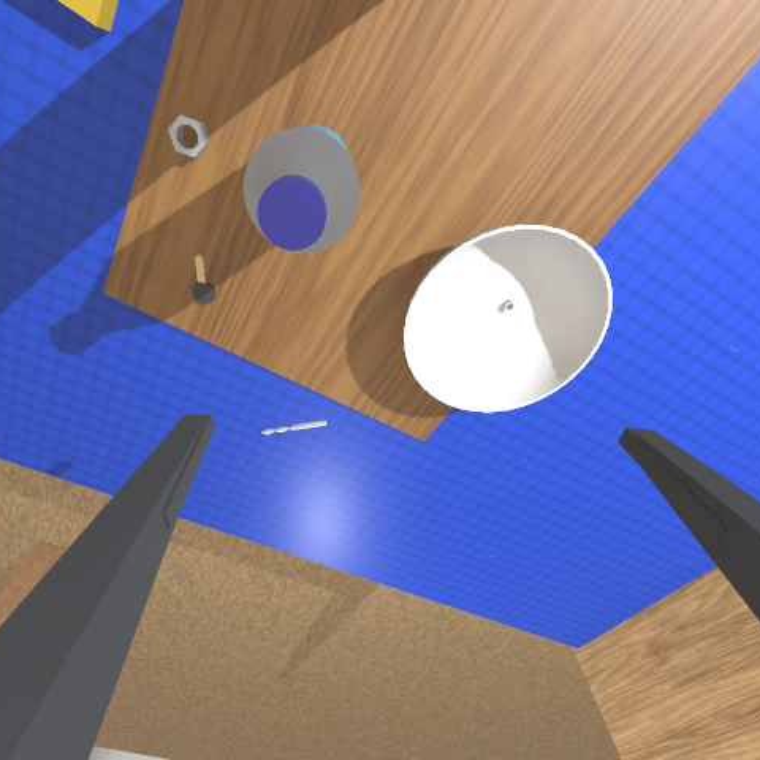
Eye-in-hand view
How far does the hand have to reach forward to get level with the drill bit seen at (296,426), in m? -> 0.307
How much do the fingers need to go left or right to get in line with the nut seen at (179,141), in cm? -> left: 14.8
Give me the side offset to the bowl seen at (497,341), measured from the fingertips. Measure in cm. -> right: 14.4
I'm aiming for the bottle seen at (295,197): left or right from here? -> left
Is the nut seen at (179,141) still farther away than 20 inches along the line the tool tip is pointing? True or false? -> false
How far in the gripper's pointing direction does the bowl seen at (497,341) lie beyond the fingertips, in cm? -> 30.4
